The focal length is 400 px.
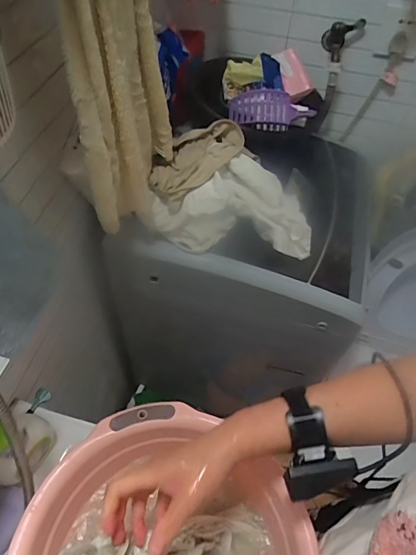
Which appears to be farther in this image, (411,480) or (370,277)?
(370,277)

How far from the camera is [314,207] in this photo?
0.96 meters

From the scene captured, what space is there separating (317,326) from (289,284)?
11.0cm

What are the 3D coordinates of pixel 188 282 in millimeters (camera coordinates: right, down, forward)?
(-38, 10, 759)

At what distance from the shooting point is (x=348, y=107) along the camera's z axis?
0.96 metres

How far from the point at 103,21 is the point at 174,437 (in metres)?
0.50

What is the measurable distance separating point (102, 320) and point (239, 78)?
2.199 feet

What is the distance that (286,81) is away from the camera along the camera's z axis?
85.6cm

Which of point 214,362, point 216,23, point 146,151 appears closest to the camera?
point 146,151

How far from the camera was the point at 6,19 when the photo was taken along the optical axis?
1.504 feet

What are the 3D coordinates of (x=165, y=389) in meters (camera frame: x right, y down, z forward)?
(-0.137, 0.363, 1.297)

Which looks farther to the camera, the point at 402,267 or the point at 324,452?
the point at 402,267

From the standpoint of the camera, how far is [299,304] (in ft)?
2.39

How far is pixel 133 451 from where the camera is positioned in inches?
20.99

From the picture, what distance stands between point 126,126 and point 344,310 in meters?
0.48

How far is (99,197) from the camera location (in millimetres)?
556

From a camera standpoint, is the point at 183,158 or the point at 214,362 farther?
the point at 214,362

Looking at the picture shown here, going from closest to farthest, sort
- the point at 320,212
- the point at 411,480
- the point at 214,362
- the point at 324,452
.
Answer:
the point at 411,480, the point at 324,452, the point at 320,212, the point at 214,362

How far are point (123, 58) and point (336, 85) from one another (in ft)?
1.97

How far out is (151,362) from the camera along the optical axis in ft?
4.09

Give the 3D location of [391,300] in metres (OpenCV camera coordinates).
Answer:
(0.481, 0.061, 1.054)

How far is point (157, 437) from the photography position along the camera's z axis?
0.54 metres

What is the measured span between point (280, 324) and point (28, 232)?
0.50 m
